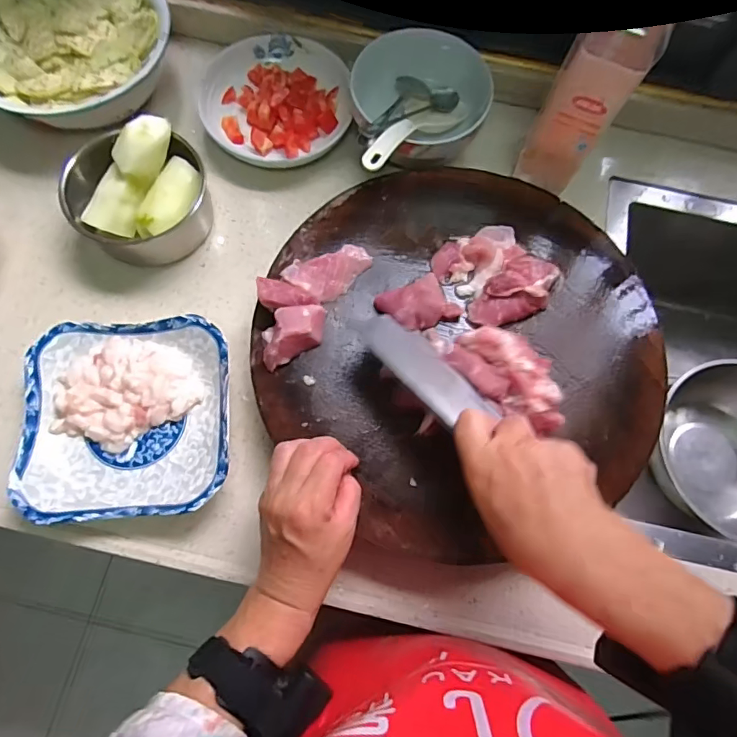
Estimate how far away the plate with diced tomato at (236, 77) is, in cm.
56.4
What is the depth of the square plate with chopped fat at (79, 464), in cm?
43.9
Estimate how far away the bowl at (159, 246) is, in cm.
48.9
